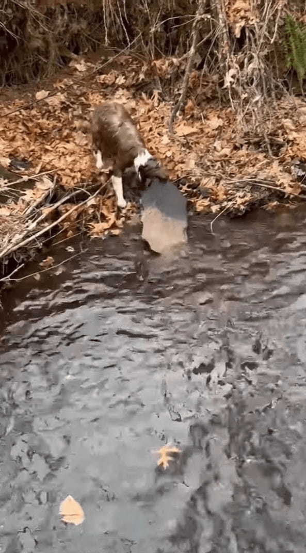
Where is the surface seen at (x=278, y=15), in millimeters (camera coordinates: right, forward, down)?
(1864, 8070, -3870)

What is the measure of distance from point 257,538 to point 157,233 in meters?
4.09

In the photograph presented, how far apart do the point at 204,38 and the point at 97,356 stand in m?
5.70

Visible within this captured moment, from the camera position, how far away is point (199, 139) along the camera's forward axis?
8.80 m

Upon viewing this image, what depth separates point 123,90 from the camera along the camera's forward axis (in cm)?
953

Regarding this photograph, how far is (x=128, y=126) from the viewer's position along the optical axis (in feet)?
25.3

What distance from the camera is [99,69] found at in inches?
384

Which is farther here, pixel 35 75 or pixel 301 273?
pixel 35 75

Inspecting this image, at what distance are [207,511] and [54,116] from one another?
6.95 m

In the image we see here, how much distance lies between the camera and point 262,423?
16.3ft

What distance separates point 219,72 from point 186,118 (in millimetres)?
998

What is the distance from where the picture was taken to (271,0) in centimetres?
812

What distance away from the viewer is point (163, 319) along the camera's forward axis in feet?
20.1

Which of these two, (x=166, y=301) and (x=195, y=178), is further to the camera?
(x=195, y=178)

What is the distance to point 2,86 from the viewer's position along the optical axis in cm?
982

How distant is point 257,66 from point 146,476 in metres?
6.31

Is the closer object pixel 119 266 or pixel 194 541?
pixel 194 541

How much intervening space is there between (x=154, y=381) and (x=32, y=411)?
1.23 meters

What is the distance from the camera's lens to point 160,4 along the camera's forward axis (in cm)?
925

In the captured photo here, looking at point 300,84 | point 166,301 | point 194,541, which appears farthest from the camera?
point 300,84

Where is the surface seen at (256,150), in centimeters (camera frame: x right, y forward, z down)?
(161, 845, -196)

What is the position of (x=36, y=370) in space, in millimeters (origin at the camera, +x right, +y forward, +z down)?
(-1215, 5703, 985)

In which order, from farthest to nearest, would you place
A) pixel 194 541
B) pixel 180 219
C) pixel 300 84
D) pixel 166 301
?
pixel 300 84, pixel 180 219, pixel 166 301, pixel 194 541
